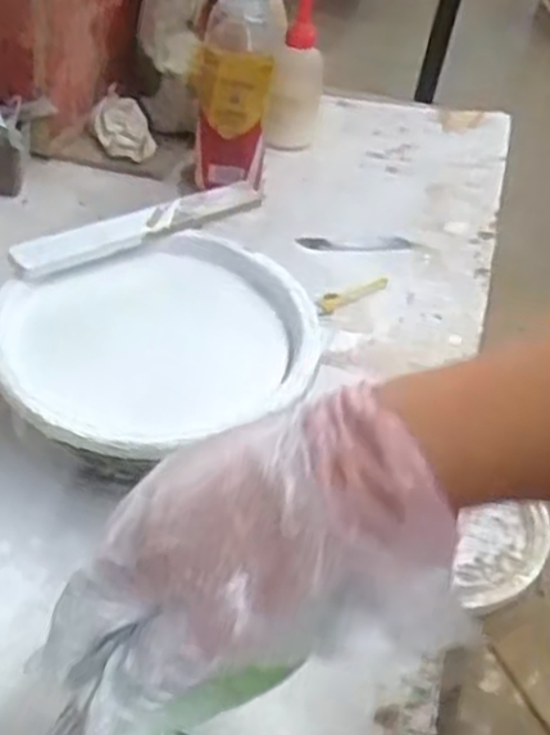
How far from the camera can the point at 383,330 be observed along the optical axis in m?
0.794

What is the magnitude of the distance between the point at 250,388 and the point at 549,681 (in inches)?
38.30

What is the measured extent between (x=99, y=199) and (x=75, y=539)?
436 millimetres

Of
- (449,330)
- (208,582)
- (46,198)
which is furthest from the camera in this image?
(46,198)

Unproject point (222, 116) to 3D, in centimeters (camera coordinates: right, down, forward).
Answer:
(-5.0, -23.2, 87.4)

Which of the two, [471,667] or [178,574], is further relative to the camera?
[471,667]

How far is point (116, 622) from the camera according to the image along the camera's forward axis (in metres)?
0.329

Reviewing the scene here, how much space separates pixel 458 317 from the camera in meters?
0.806

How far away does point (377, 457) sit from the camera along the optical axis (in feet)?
1.027

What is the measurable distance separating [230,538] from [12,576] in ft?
0.970

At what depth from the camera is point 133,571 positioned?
321 millimetres

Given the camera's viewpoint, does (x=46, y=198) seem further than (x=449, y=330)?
Yes

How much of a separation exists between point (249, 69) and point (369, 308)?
0.238m

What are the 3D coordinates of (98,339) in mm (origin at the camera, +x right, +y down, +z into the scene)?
(-123, -20, 637)

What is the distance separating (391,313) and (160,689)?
0.540m

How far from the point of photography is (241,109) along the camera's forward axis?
0.874 meters

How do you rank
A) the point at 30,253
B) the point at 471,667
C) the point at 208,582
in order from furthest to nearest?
the point at 471,667 → the point at 30,253 → the point at 208,582

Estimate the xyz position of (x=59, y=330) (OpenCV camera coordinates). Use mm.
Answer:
(-148, -26, 625)

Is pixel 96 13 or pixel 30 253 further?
pixel 96 13

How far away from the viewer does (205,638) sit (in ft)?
1.011

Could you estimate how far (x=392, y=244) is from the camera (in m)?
0.897

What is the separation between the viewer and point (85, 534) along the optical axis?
0.582 m

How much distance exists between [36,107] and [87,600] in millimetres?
655
